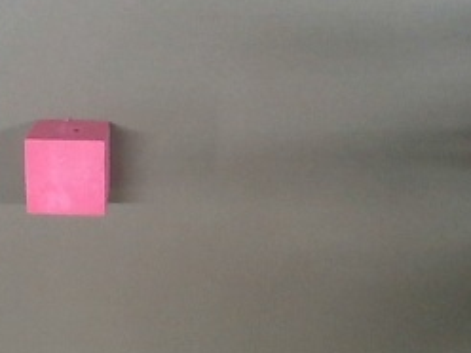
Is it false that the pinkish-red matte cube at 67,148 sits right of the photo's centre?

yes

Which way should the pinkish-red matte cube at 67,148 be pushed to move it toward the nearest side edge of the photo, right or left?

left

